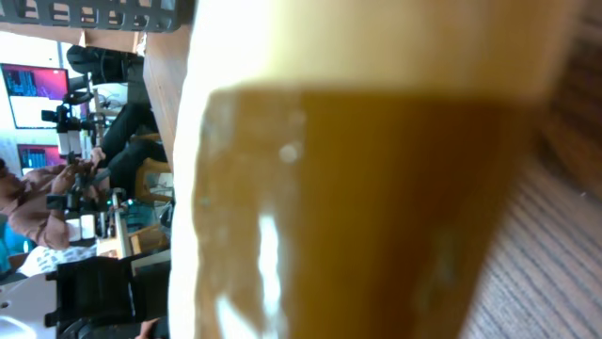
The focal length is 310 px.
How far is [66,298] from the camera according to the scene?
30.7cm

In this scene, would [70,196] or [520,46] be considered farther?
[70,196]

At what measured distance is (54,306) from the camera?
0.300 meters

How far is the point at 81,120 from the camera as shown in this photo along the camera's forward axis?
2371 millimetres

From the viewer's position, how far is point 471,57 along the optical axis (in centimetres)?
11.8

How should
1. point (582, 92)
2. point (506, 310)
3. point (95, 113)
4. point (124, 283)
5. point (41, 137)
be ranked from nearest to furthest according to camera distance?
point (582, 92) → point (506, 310) → point (124, 283) → point (95, 113) → point (41, 137)

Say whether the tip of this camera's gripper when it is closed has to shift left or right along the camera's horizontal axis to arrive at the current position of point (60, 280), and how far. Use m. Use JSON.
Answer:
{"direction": "left", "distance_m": 0.246}

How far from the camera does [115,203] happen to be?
1.707m

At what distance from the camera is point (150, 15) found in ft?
1.061

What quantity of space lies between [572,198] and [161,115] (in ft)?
2.049

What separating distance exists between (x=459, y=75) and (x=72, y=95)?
312.1 centimetres

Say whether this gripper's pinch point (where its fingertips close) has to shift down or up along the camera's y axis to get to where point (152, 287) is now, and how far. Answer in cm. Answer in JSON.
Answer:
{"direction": "down", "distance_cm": 10.8}

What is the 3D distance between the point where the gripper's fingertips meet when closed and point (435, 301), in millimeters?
85

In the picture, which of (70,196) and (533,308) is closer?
(533,308)

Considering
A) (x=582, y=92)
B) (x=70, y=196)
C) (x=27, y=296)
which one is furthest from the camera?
(x=70, y=196)

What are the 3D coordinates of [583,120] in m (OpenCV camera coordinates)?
(0.096, -0.016, 0.101)

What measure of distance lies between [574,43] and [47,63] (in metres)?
3.622

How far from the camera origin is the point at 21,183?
5.266 feet

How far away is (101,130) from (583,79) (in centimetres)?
276.7

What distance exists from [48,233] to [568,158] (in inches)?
81.98

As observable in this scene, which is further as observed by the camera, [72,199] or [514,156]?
[72,199]

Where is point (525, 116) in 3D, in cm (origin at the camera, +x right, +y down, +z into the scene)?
(8.6, -2.0, 11.4)

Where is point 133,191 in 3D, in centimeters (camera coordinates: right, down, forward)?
(-101.0, 14.4, 185.5)

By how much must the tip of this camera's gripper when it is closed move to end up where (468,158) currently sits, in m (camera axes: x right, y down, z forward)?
(0.071, -0.039, 0.032)

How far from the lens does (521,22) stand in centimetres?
11.0

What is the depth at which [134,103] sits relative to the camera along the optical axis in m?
1.899

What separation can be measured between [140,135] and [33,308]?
1.861 m
